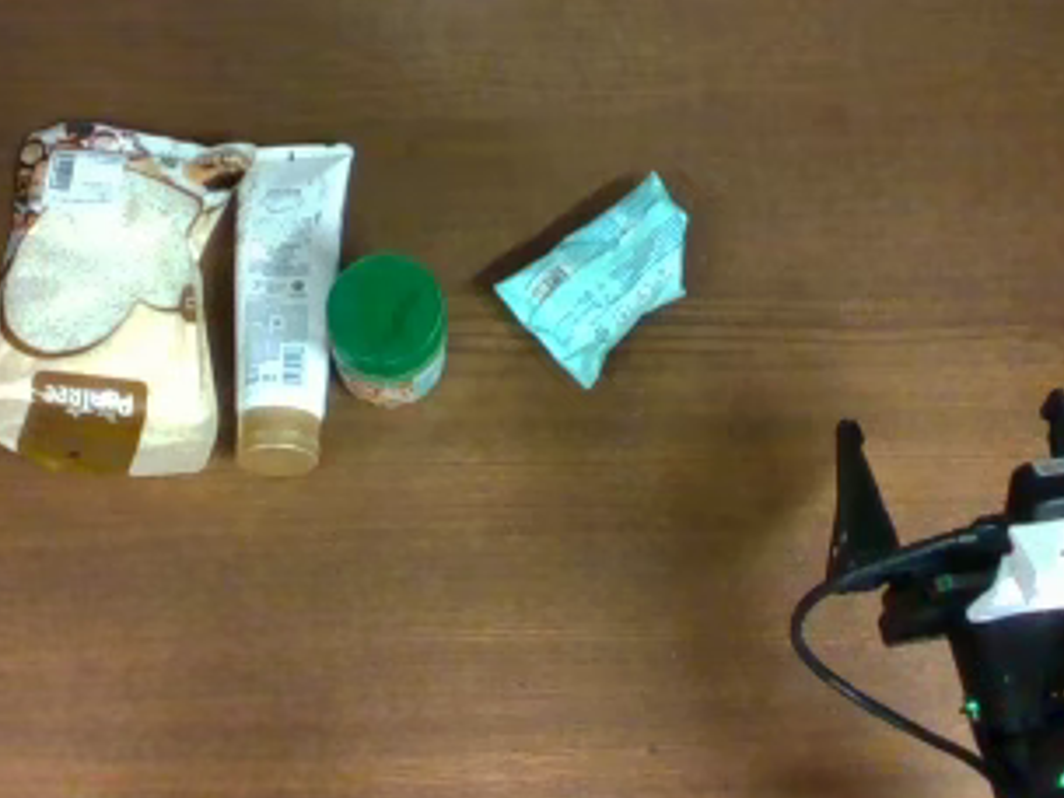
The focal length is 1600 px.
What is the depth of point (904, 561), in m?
0.70
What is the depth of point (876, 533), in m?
0.71
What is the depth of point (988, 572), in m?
0.70
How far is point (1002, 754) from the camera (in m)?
0.68
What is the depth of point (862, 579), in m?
0.71
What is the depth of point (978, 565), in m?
0.70
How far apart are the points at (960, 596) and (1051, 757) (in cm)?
9.0
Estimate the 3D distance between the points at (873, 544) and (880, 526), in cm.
1.1
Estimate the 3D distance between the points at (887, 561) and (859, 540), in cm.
1.5
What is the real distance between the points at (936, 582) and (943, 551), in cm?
1.5
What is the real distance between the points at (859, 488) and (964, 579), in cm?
6.1
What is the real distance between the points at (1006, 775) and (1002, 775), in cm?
0.2
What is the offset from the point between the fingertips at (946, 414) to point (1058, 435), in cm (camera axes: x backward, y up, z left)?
0.3, -1.0, -5.3
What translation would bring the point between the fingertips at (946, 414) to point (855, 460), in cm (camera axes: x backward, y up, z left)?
2.6, -1.9, 5.0
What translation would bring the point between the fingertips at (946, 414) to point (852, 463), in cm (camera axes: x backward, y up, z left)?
2.6, -2.1, 5.2
